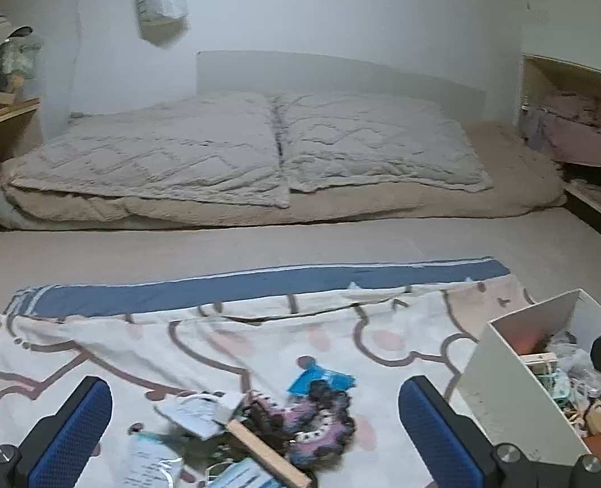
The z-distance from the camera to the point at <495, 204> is 980 mm.
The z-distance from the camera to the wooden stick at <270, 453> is 274 mm.
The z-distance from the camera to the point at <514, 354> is 313 mm.
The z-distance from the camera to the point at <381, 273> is 635 mm.
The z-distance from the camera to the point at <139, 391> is 356 mm.
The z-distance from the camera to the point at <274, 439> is 305 mm.
